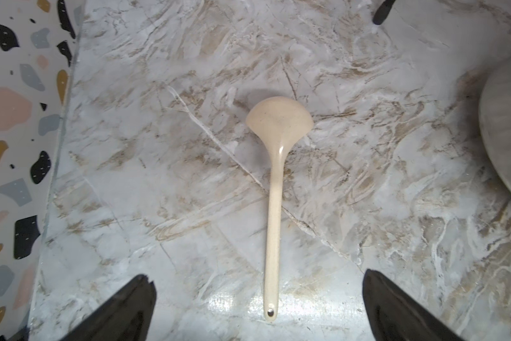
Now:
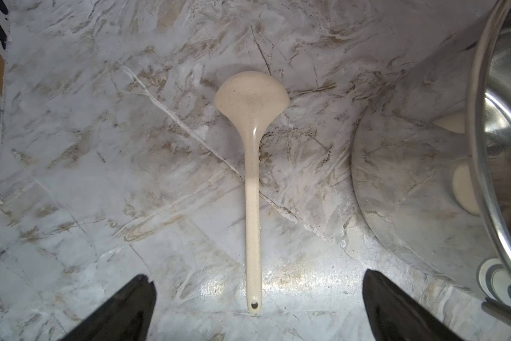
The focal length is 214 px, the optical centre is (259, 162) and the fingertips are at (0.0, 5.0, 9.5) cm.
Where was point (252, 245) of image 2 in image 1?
[271, 253]
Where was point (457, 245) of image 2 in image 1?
[472, 268]
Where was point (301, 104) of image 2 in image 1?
[323, 127]
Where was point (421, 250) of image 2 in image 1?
[437, 272]
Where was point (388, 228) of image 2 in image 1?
[403, 249]
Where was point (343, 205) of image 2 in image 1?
[359, 224]
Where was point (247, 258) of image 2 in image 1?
[266, 266]
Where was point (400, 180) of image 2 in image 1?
[415, 202]
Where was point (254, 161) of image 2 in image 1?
[279, 175]
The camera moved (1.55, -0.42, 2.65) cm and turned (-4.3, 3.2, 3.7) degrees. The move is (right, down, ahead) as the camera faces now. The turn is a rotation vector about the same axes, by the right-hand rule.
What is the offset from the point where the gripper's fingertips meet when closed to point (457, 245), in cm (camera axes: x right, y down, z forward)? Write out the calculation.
In image 1: (472, 268)
Lens distortion: small, but non-square pixels can throw off triangulation
Depth by eye: about 14.8 cm
Right of the camera: about 13.7 cm
Down from the camera: about 5.4 cm
From the fingertips = (right, down, depth) - fingertips = (13.7, 5.4, 14.8) - (0.0, 5.0, 9.5) = (13.7, 0.4, 5.3) cm
Between the fingers? no
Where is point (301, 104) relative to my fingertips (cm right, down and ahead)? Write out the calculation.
In image 1: (323, 127)
Lens distortion: small
Corrected for the turn = (323, 127) rotated by (4.3, -3.2, -3.7) degrees = (308, 107)
Parallax in x = 308 - 301 = 7 px, too small to triangulate
Depth by eye: about 28.5 cm
Right of the camera: about 5.7 cm
Down from the camera: about -7.2 cm
From the fingertips = (right, down, depth) - fingertips = (5.7, -7.2, 28.5) - (0.0, 5.0, 9.5) = (5.7, -12.2, 19.0) cm
Between the fingers? no
